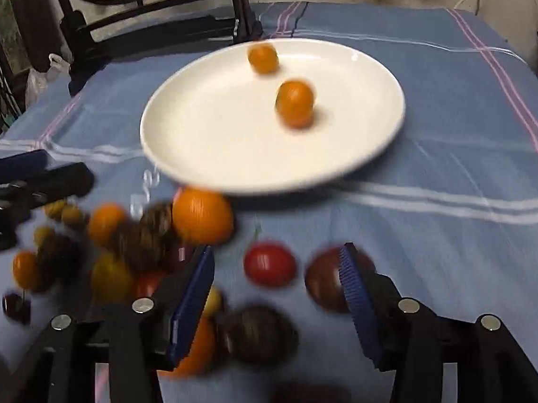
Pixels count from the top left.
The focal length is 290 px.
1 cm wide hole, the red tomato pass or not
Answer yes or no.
no
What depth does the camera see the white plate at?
approximately 28.1 cm
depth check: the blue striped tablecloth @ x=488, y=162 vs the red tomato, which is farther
the blue striped tablecloth
